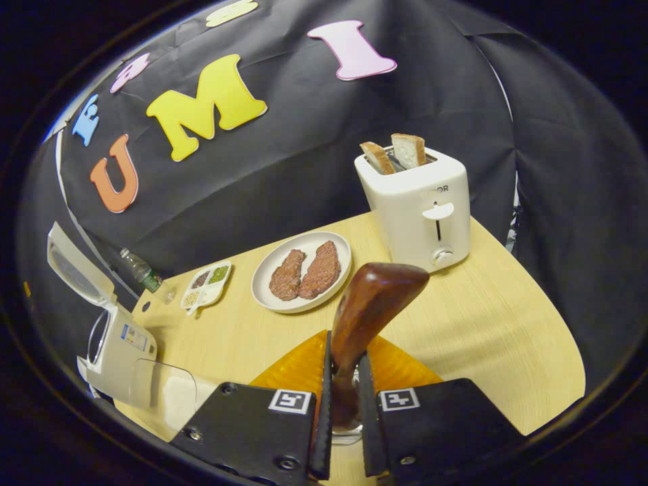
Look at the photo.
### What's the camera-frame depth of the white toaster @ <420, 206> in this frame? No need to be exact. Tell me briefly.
217mm from the camera.

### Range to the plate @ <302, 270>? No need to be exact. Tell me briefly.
It's roughly 411mm from the lens.

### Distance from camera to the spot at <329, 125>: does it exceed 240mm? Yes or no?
Yes.

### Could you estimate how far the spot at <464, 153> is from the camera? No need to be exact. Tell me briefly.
It's about 511mm away.

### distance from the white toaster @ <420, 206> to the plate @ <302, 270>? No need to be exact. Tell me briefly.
Around 264mm.

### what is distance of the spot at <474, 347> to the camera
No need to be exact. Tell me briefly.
That's 167mm.

